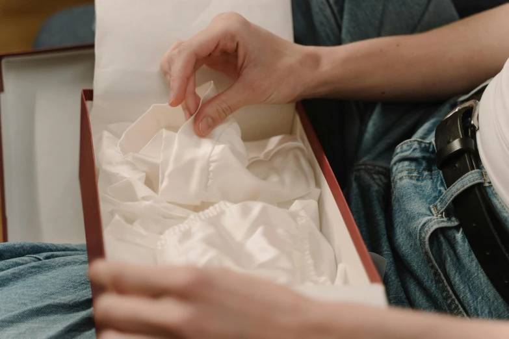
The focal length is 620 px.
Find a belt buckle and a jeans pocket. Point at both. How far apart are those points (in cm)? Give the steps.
Belt buckle: at (474, 112), depth ≈ 58.0 cm
Jeans pocket: at (448, 243), depth ≈ 56.1 cm
Gap in the image plane ≈ 12.5 cm
Depth gap = 58.0 − 56.1 = 1.9 cm
Distance = √(gap in the image plane² + depth gap²) = √(12.5² + 1.9²) = 12.6 cm
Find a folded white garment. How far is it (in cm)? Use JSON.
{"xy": [211, 199], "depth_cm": 55.7}
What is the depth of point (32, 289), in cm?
55.0
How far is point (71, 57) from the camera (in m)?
0.77
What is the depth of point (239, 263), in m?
0.49
